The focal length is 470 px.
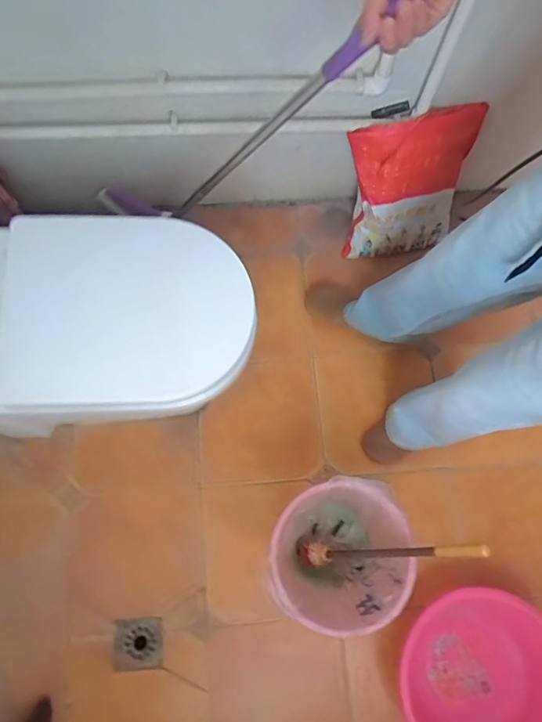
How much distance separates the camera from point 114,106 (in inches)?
35.88

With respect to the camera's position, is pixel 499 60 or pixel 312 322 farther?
pixel 312 322

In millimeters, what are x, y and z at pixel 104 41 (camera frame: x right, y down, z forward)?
(-294, -565, 833)

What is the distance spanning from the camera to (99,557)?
3.481 feet

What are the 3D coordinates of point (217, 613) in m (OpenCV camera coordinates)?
(-0.121, 0.572, 1.067)

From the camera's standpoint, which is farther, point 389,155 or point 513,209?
point 389,155

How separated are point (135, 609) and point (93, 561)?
0.140 metres

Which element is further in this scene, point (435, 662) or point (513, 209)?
point (435, 662)

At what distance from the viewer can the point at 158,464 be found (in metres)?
1.128

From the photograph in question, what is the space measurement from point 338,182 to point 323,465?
0.748 metres

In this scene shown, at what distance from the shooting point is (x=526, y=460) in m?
1.131

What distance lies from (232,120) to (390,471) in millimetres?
854

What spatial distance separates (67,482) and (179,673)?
0.487 m

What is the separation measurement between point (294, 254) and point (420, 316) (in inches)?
18.47

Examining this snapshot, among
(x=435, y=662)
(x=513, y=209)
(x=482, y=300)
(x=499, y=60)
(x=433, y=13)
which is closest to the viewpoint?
(x=433, y=13)

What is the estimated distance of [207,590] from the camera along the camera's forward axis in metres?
1.077

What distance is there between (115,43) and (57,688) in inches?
50.12

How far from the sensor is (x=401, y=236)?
3.887 ft

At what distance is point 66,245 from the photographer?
0.824 m

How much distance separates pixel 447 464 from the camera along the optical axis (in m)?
1.128

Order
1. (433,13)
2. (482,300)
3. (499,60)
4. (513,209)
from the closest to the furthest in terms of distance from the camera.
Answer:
(433,13)
(513,209)
(482,300)
(499,60)

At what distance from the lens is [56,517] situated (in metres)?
1.066

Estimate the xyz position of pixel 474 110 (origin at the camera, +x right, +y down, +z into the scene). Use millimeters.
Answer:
(437, -540, 1014)
